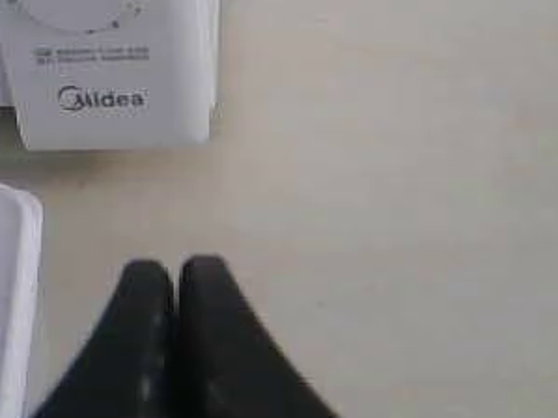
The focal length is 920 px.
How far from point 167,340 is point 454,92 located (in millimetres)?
377

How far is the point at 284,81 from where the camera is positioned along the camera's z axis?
46.4 centimetres

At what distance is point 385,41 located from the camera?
0.489m

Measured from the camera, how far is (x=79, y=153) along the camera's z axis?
42.2cm

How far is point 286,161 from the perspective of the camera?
417mm

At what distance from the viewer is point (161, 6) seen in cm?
34.0

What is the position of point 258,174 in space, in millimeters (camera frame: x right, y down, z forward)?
(-9, -15, 411)

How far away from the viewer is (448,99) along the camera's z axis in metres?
0.449

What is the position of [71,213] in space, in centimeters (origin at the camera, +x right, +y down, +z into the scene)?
(-8.9, 0.3, 39.2)

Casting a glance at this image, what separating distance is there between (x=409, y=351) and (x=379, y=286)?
0.101 feet

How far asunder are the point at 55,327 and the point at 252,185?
0.353ft

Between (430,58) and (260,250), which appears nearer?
(260,250)

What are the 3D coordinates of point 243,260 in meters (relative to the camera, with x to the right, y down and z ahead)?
(-0.014, 0.020, 0.372)

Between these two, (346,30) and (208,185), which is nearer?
(208,185)

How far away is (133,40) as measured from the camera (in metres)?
0.347

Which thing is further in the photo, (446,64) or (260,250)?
(446,64)

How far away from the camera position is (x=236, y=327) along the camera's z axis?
99 mm

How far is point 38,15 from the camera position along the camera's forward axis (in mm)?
327

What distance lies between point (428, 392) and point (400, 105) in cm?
16.3

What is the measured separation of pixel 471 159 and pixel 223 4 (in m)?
0.182

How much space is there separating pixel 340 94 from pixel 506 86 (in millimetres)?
79
